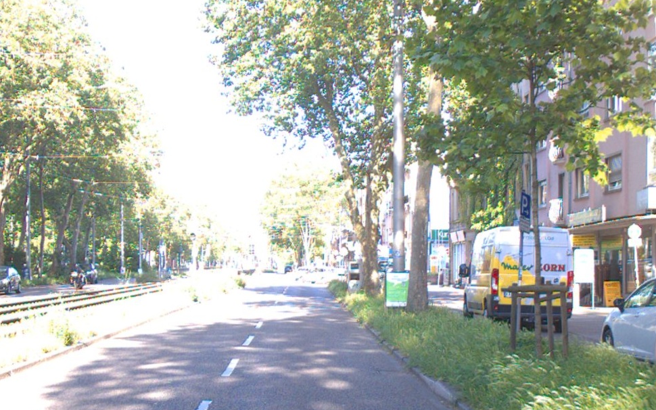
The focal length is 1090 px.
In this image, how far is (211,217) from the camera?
5536 cm

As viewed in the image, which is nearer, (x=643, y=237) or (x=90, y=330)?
(x=90, y=330)

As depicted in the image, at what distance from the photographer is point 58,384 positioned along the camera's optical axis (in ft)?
44.5

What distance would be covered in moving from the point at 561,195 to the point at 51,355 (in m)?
39.2

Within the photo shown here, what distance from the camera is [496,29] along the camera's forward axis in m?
13.8

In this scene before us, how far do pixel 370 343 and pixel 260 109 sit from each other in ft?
92.9

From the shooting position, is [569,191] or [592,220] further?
[569,191]

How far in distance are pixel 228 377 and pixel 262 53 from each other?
33497mm

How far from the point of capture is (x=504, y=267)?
26600 millimetres

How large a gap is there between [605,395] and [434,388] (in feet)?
15.2

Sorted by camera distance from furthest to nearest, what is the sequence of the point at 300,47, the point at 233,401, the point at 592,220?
the point at 592,220 → the point at 300,47 → the point at 233,401

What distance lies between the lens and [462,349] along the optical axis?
565 inches

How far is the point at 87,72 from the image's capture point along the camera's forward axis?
222 ft

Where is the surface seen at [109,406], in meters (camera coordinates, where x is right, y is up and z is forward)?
(-2.32, -2.04, 11.49)

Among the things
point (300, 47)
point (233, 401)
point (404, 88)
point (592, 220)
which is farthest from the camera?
point (592, 220)

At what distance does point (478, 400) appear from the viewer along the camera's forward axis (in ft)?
37.3

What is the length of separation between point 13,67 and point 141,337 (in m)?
41.8

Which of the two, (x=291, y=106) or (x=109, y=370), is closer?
(x=109, y=370)

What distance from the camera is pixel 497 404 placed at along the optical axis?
1074 centimetres

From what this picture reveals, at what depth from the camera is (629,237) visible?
36292 millimetres

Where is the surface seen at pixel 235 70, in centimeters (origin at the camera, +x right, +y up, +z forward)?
(-372, 512, 4380)

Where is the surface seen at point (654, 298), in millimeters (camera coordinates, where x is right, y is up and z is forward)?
(4750, -1285, 15856)

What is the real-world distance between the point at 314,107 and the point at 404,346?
2812 centimetres
